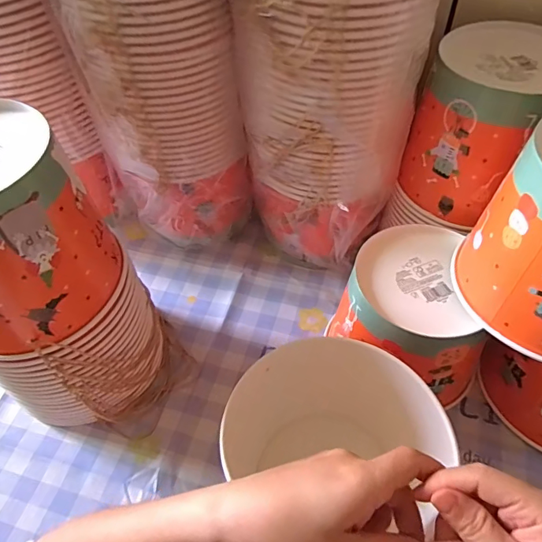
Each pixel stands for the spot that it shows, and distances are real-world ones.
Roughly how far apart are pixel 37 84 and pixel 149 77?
127 mm

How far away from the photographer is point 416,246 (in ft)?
1.443

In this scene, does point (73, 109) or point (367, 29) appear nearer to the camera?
point (367, 29)

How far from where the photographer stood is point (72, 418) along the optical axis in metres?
0.441

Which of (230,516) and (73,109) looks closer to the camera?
(230,516)

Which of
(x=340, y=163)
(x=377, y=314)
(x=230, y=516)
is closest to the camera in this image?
(x=230, y=516)

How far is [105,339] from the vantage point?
1.298 feet

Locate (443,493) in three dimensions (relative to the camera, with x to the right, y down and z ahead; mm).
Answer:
(93, 121, 238)

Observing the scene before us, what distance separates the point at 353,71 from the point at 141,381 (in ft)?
1.189

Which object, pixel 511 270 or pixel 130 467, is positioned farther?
pixel 130 467

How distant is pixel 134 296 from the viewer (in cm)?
43.2

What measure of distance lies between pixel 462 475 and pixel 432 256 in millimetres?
235

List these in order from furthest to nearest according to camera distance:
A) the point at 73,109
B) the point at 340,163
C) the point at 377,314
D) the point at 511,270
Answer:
the point at 73,109 → the point at 340,163 → the point at 377,314 → the point at 511,270

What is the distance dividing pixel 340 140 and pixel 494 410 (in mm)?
317

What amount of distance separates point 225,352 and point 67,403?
17.3 centimetres

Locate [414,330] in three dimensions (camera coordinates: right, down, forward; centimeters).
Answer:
(12.1, 5.1, 37.4)

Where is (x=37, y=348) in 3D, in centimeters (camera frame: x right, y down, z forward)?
(-18.4, 6.2, 34.7)

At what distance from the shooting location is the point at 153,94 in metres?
0.431

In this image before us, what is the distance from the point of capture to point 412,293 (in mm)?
406

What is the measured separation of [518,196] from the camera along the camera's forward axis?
0.314 meters

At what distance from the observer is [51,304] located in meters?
0.333

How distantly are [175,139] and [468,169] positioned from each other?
0.947ft

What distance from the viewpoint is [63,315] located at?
13.61 inches
